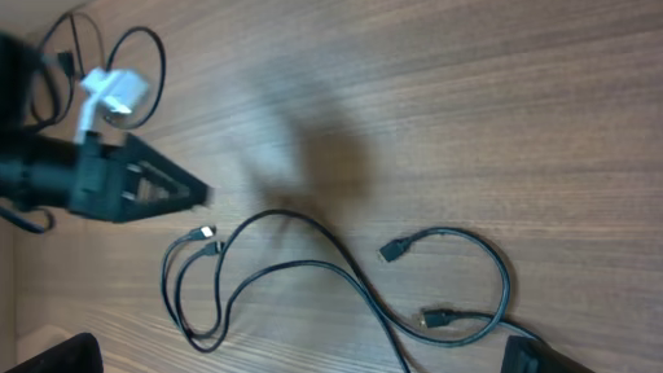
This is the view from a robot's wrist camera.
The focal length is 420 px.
> Let me know whether the surface at [611, 149] is farther from the camera than 20 cm. Return a boolean.
true
> depth from camera for the surface at [584, 12]
about 33.8 cm
> the depth at the surface at [488, 79]?
about 37.0 cm
> So how far away from us is the surface at [126, 27] in this picture?
about 63.3 cm
